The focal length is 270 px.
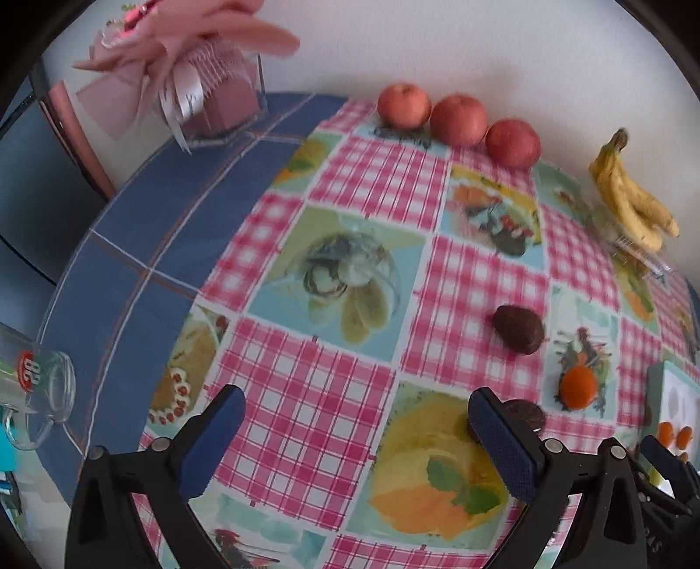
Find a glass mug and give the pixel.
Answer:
(40, 394)

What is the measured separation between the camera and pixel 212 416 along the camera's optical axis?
3.10 inches

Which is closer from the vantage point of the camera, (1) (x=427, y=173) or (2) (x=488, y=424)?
(2) (x=488, y=424)

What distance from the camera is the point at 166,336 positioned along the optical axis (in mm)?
188

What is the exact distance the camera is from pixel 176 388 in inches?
6.76

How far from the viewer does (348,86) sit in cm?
33.2

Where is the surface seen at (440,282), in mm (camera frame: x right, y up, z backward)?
(70, 20, -210)

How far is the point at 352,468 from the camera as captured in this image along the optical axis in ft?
0.51

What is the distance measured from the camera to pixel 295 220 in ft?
0.76

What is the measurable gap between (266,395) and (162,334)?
11.1 cm

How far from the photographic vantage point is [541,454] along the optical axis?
0.06 metres

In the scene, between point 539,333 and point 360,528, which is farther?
point 539,333

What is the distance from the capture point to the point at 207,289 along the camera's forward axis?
20.5 centimetres

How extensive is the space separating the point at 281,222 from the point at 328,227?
4.5 centimetres

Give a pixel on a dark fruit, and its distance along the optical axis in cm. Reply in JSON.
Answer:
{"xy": [519, 328], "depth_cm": 17.0}

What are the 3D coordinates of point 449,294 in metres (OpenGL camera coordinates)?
(0.076, 0.011, -0.206)

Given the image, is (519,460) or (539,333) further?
(539,333)

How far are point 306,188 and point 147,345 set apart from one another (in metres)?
0.21

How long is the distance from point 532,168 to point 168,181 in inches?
20.31
